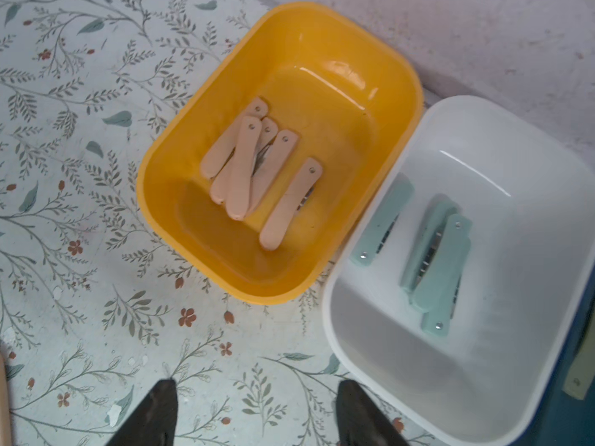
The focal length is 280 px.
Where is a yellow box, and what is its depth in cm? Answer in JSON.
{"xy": [145, 193], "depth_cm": 22.8}
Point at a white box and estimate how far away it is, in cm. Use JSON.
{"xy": [330, 322], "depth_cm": 20.9}
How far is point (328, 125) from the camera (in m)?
0.310
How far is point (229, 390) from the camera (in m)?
0.262
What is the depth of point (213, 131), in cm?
29.0
